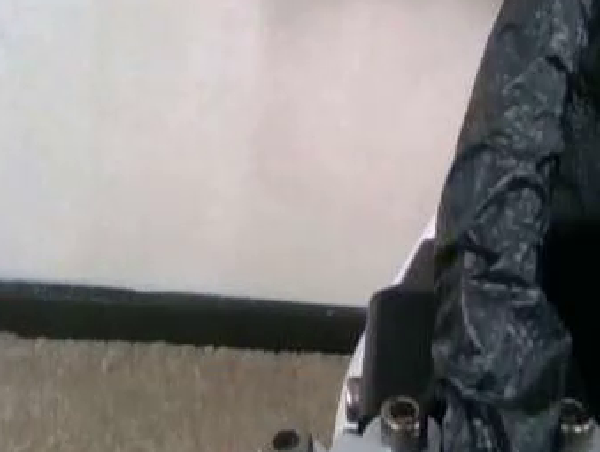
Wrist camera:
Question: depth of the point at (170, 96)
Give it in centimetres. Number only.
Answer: 42.2

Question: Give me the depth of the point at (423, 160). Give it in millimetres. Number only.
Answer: 477

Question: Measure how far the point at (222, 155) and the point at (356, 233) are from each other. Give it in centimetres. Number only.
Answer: 13.5

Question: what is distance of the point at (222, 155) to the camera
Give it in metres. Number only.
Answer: 0.454

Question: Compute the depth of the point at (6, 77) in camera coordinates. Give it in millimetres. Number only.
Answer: 401

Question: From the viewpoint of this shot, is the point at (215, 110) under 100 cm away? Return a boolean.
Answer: True

